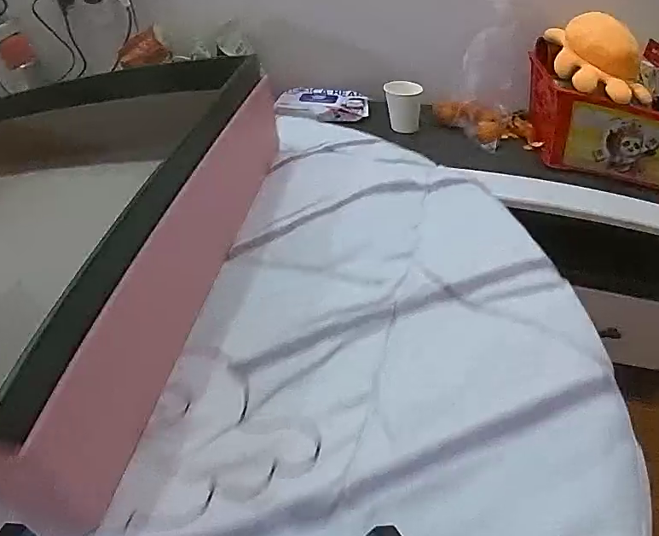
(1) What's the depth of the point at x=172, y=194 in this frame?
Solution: 179 mm.
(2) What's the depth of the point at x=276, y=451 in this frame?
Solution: 150 mm.
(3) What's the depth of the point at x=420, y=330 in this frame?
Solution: 186 mm.
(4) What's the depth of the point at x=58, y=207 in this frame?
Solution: 269 mm.
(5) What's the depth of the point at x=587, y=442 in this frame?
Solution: 150 mm.
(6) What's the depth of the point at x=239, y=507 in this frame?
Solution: 136 mm.
